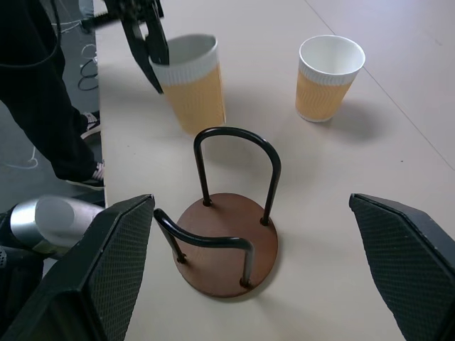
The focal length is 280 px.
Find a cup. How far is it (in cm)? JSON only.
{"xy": [332, 60], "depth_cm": 33.3}
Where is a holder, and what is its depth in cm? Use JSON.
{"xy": [225, 263], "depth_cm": 26.4}
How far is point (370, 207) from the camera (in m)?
0.09
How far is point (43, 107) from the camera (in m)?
0.85
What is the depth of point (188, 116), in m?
0.31
